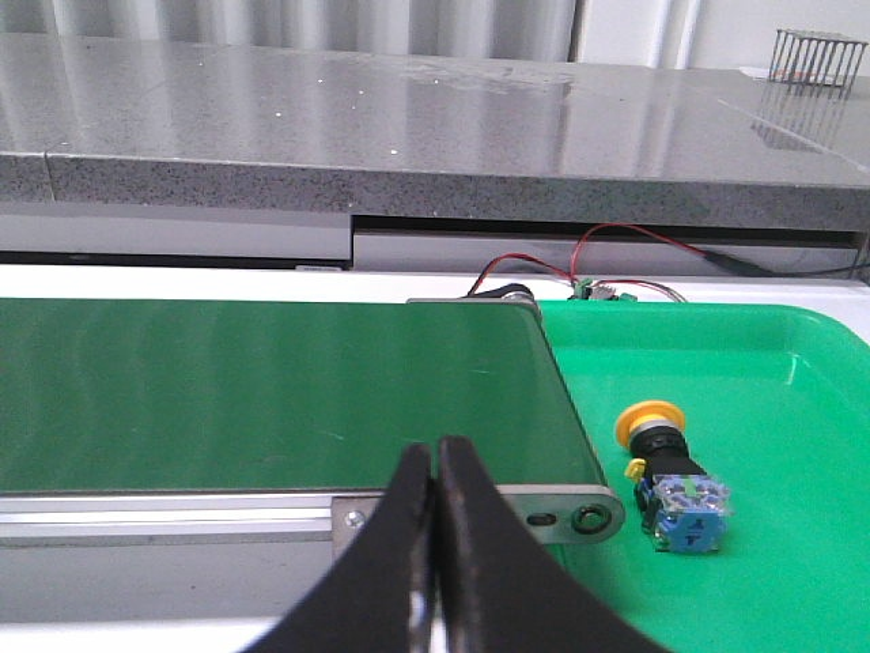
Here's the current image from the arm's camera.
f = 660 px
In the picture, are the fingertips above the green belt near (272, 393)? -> No.
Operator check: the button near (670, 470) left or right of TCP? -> right
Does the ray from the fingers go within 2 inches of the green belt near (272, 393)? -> No.
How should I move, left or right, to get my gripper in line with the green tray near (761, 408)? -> right
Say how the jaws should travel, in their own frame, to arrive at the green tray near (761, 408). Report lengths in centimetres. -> right by 19.4, down by 12.3 and forward by 25.1
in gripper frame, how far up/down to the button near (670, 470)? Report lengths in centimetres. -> down by 10.9
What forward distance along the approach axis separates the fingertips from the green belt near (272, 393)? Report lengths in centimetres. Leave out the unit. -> 16.4
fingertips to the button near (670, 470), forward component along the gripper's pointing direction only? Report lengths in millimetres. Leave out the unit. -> 168
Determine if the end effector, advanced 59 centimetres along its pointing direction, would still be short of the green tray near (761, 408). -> No.
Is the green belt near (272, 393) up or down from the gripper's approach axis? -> down
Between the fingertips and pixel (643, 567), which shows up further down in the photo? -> Pixel (643, 567).
